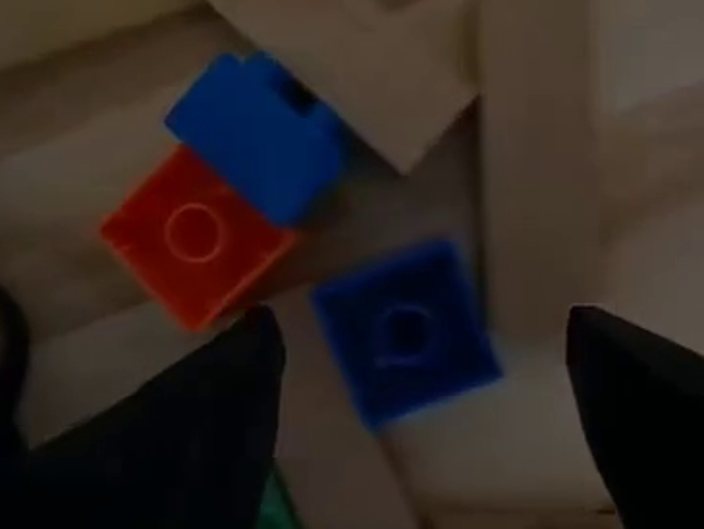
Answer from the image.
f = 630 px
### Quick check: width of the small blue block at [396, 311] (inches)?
1.3in

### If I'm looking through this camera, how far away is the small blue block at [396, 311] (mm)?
137mm

